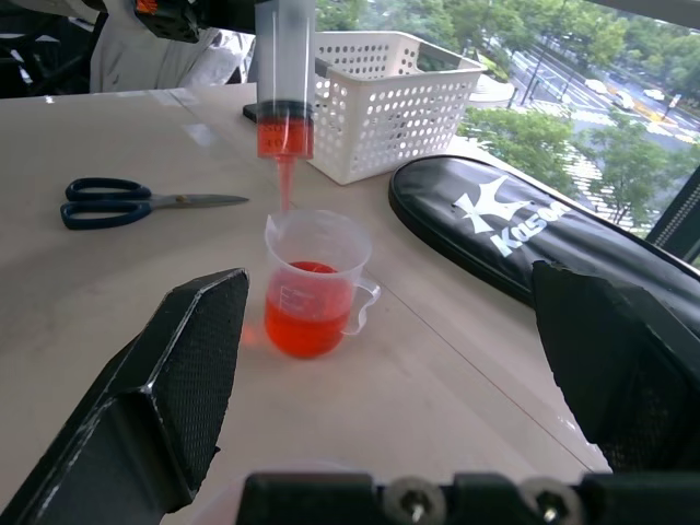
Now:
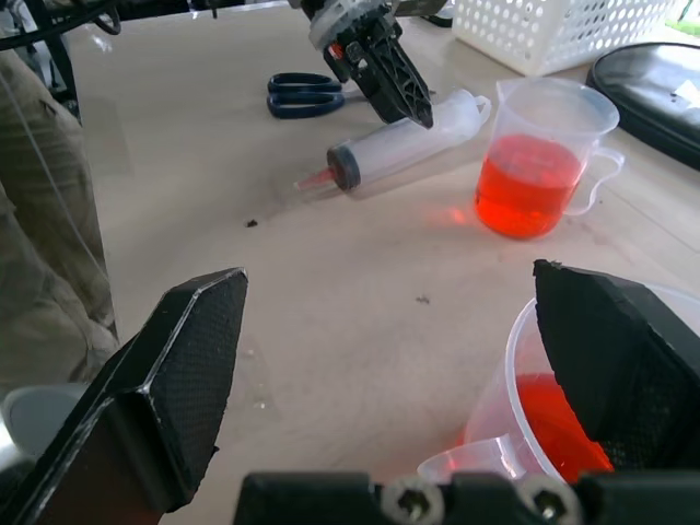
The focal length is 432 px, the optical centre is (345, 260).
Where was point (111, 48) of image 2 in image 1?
out of view
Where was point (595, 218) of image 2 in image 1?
[379, 328]
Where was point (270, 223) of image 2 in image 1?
[35, 360]
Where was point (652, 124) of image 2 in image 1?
[434, 233]
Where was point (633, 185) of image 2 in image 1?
[418, 291]
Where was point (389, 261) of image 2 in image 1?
hidden
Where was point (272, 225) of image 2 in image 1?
[37, 362]
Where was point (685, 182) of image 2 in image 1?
[459, 286]
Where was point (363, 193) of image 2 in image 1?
hidden
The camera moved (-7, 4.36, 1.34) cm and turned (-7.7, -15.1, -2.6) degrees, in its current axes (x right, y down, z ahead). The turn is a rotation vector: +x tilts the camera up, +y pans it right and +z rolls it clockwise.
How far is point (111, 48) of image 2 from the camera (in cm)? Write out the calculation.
Match in image 1: out of view, so can't triangulate
Depth by eye ≈ 52.2 cm
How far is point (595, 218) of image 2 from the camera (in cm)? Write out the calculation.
Match in image 1: (379, 328)
Lens distortion: small
With the camera's turn undone = (379, 328) rotated by (7.7, 15.1, 2.6) degrees = (496, 275)
Disparity in x = 496 − 595 = -99 px
Pixels from centre = 496 − 345 = 151 px
Depth = (focal length × move right − pixels from centre × move ahead) ÷ disparity = (432 × (-7) − 151 × 1.34) ÷ (-99) = (-3024 − 202.34) ÷ (-99) = -3226.34 ÷ (-99) = 32.6 cm
